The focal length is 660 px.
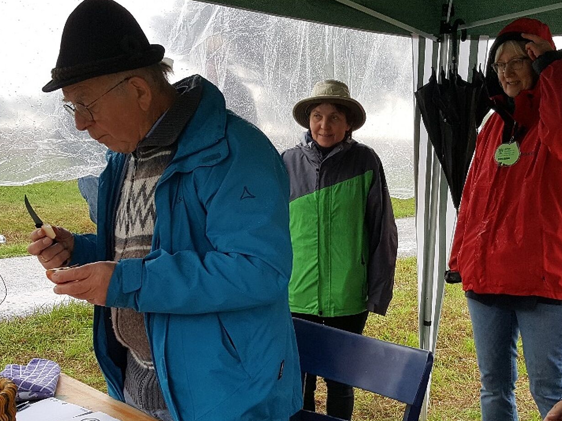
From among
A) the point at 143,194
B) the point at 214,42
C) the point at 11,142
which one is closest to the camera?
the point at 143,194

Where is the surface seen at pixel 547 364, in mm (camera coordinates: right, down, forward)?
(1037, 597, 2474)

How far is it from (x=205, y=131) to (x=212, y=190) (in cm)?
13

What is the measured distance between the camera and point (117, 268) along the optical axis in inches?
50.3

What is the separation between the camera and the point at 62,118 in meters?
2.44

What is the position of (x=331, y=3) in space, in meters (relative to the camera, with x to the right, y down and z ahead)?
(0.22, -0.90, 2.91)

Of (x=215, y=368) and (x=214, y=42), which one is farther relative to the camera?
(x=214, y=42)

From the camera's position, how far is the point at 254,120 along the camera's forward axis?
10.3 feet

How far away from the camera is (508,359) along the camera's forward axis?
265 centimetres

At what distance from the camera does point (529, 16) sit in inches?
117

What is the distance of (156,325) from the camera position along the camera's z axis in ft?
4.57

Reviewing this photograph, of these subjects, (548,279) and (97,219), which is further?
(548,279)

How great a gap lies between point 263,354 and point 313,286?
1653mm

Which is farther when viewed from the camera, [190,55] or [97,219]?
[190,55]

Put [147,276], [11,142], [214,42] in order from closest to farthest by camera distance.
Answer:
[147,276] < [11,142] < [214,42]

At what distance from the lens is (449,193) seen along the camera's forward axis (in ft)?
10.8

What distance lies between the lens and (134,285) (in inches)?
50.0

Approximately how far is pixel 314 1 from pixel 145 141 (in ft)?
5.33

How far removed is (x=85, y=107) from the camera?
1.49m

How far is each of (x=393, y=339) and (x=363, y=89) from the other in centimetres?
271

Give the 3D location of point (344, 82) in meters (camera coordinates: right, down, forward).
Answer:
(0.31, -0.62, 3.23)

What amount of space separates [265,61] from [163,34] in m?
0.58

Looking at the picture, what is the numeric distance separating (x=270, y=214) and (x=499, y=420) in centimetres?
184
